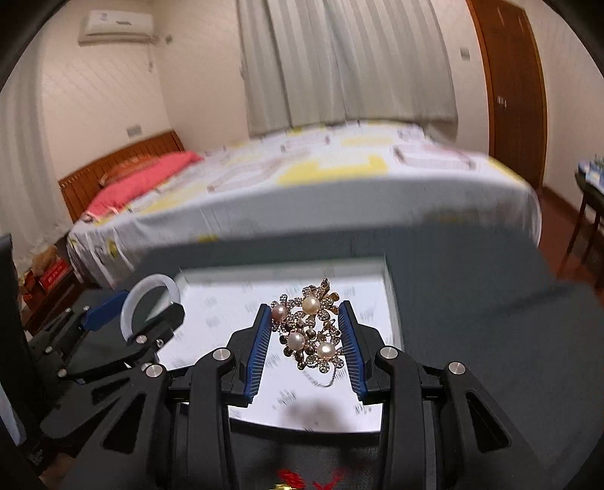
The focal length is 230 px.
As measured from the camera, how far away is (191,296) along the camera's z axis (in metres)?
0.342

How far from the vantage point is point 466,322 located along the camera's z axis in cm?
20.8

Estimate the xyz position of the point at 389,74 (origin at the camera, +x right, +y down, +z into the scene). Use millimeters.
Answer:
(603, -1281, 1215)

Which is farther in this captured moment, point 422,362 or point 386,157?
point 386,157

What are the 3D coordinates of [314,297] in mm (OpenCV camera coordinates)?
(5, 24, 123)

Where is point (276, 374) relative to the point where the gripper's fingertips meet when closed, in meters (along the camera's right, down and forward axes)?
(-0.031, 0.088, 0.084)

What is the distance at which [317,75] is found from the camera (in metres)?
1.341

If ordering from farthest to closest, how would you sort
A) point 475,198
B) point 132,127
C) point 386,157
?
point 132,127, point 386,157, point 475,198

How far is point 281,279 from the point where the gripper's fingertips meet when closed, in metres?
0.203

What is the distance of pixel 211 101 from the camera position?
163.2cm

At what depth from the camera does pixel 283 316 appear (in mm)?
122

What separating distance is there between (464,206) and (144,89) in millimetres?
2525

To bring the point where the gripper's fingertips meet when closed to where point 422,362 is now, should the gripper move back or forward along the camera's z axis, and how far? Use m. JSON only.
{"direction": "forward", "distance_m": 0.060}

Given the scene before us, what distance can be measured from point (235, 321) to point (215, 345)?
0.043 meters

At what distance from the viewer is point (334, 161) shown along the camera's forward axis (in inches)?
22.78

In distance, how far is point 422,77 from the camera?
3.823ft

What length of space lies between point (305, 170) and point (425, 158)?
0.314 metres

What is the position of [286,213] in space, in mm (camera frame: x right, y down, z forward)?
(-41, -84, 491)

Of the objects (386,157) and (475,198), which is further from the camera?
(386,157)

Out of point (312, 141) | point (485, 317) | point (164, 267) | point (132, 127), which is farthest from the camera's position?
point (132, 127)

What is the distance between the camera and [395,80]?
122.8 centimetres

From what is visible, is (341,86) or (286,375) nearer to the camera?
(286,375)

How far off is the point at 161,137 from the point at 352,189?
2.129 metres

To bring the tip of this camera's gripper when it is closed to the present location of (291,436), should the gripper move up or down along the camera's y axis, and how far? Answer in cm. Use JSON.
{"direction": "down", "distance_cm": 12.5}

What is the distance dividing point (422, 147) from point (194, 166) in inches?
54.66

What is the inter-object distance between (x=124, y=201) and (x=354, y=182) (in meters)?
1.168

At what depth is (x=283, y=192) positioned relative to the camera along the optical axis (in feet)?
1.573
